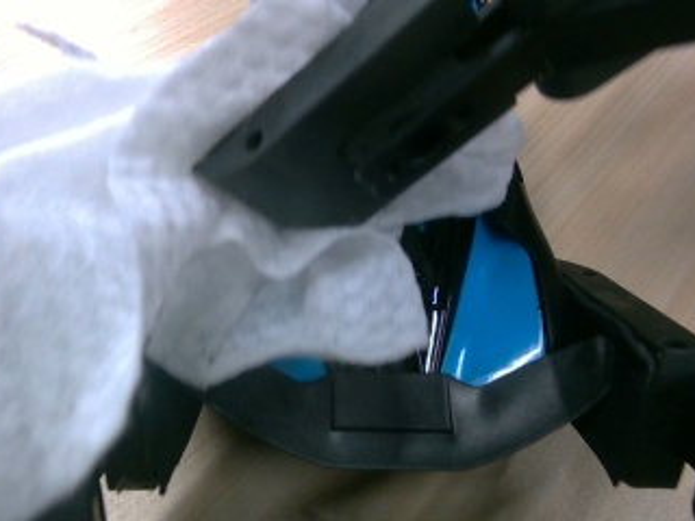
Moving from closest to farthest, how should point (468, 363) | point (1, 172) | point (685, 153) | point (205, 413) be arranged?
point (1, 172)
point (468, 363)
point (205, 413)
point (685, 153)

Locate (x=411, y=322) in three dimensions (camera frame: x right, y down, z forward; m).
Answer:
(0.008, 0.008, 0.062)

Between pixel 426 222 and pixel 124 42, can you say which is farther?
pixel 124 42

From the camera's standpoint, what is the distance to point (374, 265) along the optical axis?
0.062 metres

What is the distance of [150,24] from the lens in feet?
0.527

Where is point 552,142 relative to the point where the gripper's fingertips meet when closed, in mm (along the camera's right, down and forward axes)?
(54, -41, 26)

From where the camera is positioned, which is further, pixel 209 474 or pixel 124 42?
pixel 124 42

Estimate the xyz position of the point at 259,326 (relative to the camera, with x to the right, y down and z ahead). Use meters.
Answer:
(-0.012, 0.009, 0.061)

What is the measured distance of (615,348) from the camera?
0.223 ft

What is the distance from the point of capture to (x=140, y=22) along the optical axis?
0.528 ft

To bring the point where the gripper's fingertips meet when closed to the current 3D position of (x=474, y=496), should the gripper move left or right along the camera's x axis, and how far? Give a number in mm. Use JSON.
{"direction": "right", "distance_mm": 19}

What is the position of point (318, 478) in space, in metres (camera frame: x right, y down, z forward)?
(-0.006, 0.042, 0.091)

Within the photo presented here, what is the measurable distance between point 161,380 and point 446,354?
0.041m

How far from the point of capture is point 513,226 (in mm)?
82

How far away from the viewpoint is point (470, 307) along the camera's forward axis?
0.250 ft

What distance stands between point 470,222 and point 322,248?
0.108 feet

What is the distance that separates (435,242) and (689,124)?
4.54 inches

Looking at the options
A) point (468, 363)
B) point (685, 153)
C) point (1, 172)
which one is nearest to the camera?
point (1, 172)

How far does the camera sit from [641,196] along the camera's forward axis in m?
0.130

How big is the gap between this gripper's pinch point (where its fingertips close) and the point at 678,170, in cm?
9.6

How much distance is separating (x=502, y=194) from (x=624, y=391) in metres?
0.035

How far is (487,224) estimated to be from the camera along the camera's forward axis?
0.084 meters

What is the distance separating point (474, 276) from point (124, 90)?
59mm

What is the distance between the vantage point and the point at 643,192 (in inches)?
5.17

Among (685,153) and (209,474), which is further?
(685,153)

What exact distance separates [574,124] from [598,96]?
0.017m

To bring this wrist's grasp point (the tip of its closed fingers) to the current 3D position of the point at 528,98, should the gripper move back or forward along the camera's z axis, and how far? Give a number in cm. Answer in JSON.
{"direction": "forward", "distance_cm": 3.5}
